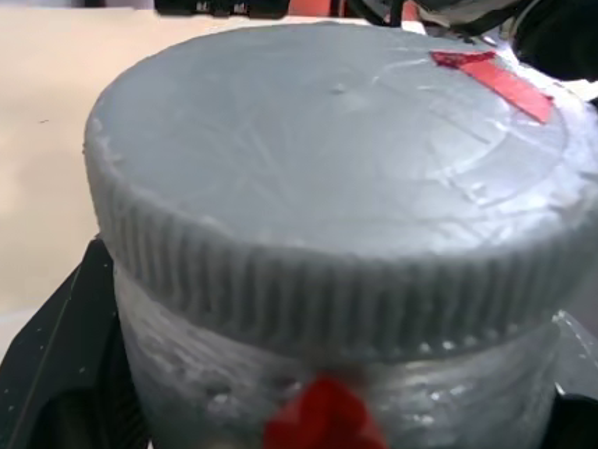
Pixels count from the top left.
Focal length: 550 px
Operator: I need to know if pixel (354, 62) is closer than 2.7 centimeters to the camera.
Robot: No
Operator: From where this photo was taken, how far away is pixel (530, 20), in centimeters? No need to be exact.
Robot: 26 centimeters
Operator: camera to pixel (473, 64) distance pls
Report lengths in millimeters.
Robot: 66 millimeters
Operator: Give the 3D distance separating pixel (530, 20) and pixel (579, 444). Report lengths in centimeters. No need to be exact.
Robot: 24 centimeters
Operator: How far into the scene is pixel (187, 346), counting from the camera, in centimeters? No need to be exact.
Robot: 6 centimeters
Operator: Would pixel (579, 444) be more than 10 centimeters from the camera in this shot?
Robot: No
